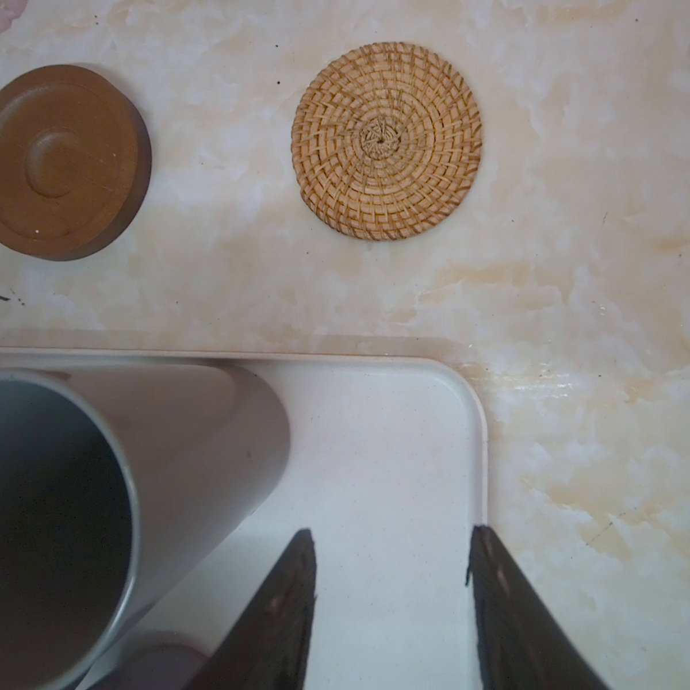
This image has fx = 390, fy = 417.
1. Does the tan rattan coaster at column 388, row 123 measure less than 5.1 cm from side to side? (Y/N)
N
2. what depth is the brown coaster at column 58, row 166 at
It's 23.1 cm away.
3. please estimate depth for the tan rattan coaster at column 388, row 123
The tan rattan coaster at column 388, row 123 sits about 21.7 cm away.
